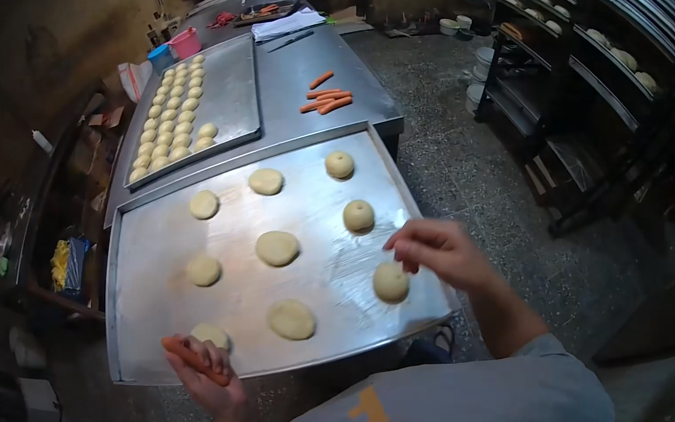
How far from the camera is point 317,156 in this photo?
57.9cm

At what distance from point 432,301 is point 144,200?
706 millimetres

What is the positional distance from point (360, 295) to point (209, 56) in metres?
1.138

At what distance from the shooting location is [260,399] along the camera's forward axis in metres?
1.113

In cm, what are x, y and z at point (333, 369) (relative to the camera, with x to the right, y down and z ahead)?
(-1.5, 74.7, 113.0)

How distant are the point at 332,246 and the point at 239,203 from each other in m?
0.214

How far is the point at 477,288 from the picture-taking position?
0.242m

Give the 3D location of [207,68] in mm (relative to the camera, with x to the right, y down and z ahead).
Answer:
(-526, -585, 898)

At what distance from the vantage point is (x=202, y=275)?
1.492 feet

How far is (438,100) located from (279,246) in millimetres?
1967

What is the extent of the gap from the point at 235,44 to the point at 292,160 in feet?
2.610

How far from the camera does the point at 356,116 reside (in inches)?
25.06

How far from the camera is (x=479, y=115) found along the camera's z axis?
1.725 m

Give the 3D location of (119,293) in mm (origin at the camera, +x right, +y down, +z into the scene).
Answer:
(-504, 185, 452)

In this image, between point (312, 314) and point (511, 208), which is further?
point (511, 208)

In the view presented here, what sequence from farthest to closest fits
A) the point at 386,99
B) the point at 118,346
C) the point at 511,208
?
the point at 511,208 → the point at 386,99 → the point at 118,346

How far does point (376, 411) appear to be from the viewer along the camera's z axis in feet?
0.720

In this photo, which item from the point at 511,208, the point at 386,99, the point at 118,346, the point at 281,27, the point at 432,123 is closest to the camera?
the point at 118,346

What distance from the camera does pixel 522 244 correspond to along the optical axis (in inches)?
51.45

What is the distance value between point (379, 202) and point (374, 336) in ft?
0.799

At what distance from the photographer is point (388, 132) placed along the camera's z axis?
1.942ft
